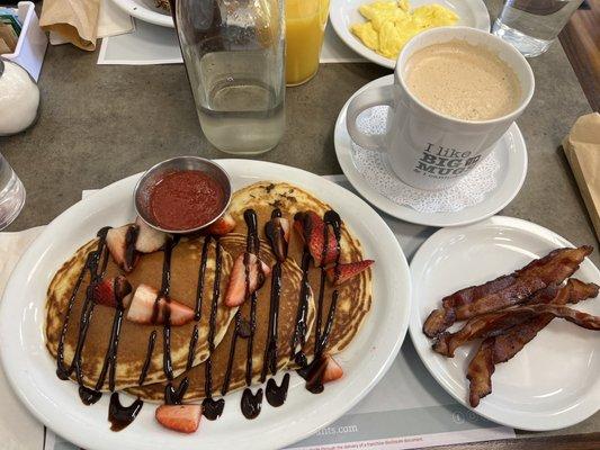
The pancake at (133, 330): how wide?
12.6 cm or so.
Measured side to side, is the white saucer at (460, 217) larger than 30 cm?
nope
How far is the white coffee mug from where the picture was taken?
48.2 cm from the camera.
